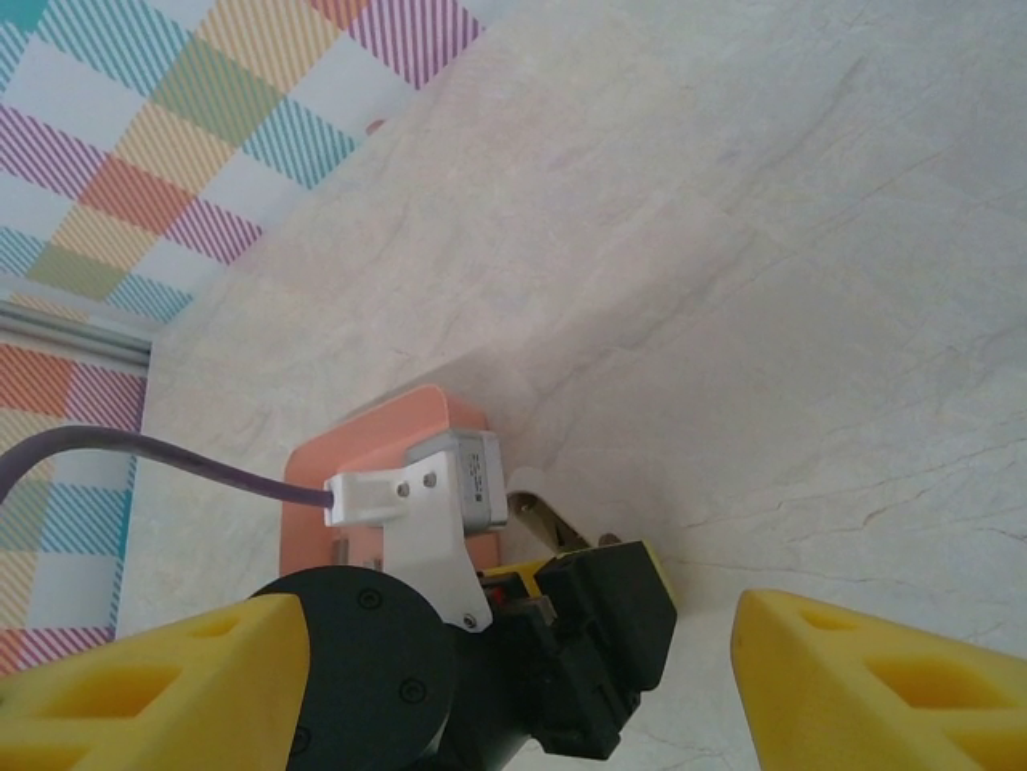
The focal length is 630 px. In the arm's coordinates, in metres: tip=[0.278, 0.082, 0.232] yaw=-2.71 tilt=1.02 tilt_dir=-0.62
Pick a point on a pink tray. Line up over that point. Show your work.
Pink tray: pixel (377, 450)
Going straight down, the gripper lands at: (864, 629)
Gap right in the picture ≈ -0.309 m
Gap up in the picture ≈ 0.131 m
Picture right, in the arm's axes = (cos(yaw), sin(yaw)) = (cos(-2.71), sin(-2.71)) = (-0.908, -0.418)
Picture up, in the arm's axes = (-sin(yaw), cos(yaw)) = (0.418, -0.908)
Move = gap right × picture right + gap up × picture up = -0.309 × (-0.908, -0.418) + 0.131 × (0.418, -0.908) = (0.335, 0.010) m
Target = tip + move = (0.278, 0.082) + (0.335, 0.010) = (0.613, 0.092) m
Length of the move = √(0.335² + 0.010²) = 0.335 m
Lined up before the move (within 0.02 m)? 0.335 ≥ 0.02, so no
